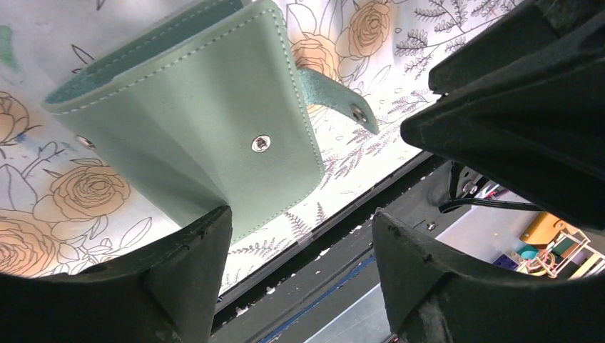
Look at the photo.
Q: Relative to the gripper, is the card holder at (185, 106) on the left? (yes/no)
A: Yes.
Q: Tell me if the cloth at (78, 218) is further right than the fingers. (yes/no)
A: No.
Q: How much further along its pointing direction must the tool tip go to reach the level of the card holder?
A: 0.6 cm.
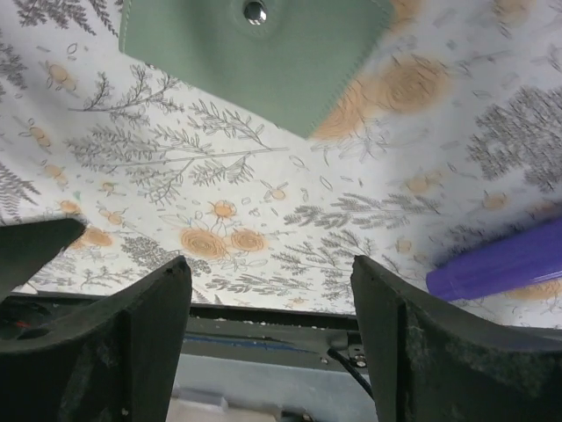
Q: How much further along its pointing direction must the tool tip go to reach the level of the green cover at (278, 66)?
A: 9.6 cm.
